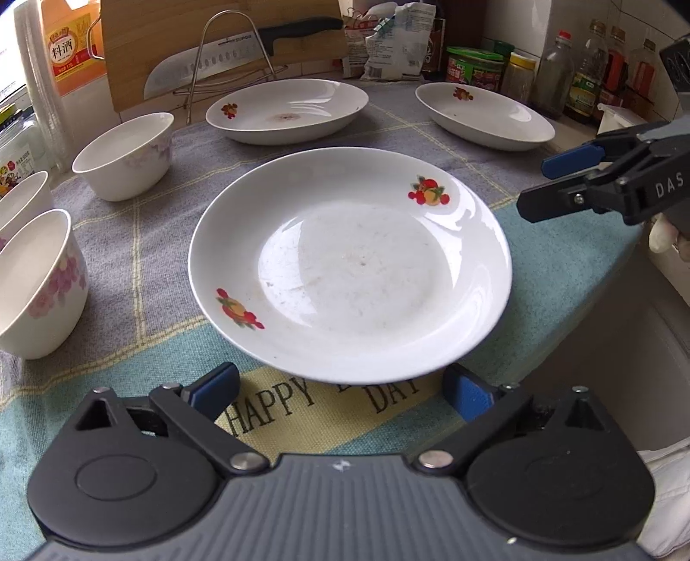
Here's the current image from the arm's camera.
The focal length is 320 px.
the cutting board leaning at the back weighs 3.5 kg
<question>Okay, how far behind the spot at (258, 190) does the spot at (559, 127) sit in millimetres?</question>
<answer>198 mm.</answer>
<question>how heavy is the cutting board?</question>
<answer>the cutting board weighs 3.5 kg.</answer>
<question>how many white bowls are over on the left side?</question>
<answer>three bowls</answer>
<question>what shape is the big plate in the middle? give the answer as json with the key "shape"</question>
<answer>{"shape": "round"}</answer>
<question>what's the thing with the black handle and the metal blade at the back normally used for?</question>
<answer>cutting and chopping food</answer>
